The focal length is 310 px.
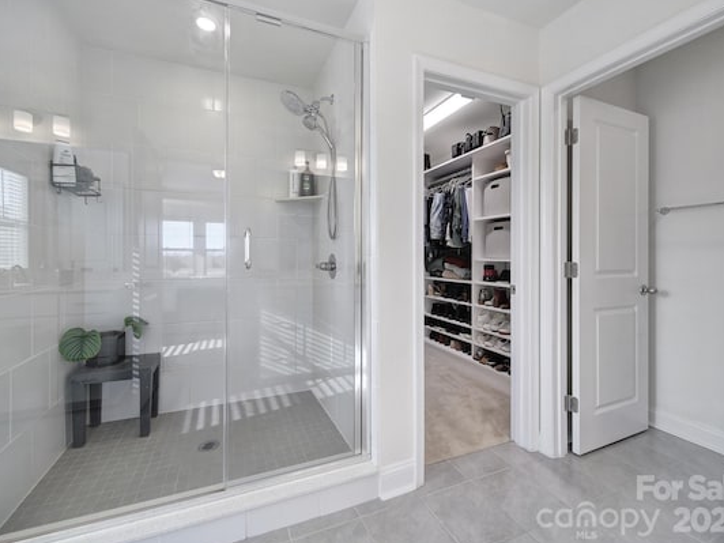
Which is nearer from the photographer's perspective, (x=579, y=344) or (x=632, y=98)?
(x=579, y=344)

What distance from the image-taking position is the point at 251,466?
1.43 meters

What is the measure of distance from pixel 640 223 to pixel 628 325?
0.63 m

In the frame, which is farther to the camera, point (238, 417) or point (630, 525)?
point (238, 417)

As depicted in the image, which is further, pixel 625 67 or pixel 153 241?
pixel 153 241

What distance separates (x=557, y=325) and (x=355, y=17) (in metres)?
2.01

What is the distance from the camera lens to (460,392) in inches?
107

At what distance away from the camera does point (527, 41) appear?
179 centimetres

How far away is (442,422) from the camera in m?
2.19

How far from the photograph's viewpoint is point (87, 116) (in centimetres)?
156

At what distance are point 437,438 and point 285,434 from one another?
0.95 meters

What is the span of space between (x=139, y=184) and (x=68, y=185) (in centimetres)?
34

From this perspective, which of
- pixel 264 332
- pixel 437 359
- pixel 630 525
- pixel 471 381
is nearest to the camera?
pixel 630 525

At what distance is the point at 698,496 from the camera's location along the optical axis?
156 cm

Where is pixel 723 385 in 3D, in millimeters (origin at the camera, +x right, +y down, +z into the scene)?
(2049, 647, 1918)

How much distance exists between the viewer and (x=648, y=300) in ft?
7.10

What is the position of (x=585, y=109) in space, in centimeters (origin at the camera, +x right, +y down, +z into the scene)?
(123, -90, 176)

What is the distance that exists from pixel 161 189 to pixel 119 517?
5.45 ft

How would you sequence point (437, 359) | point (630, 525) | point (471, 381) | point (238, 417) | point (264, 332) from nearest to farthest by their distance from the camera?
point (630, 525) < point (238, 417) < point (264, 332) < point (471, 381) < point (437, 359)

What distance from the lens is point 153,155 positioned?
179cm

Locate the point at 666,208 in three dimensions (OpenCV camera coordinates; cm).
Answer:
(189, -40, 205)

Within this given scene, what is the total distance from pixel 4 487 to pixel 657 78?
4.09m

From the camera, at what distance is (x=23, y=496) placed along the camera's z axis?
1.21m
